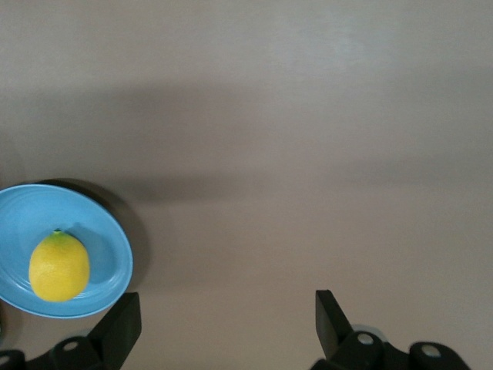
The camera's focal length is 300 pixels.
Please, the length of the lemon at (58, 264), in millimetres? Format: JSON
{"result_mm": 86}
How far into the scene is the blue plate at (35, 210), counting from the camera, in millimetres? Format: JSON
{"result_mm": 368}
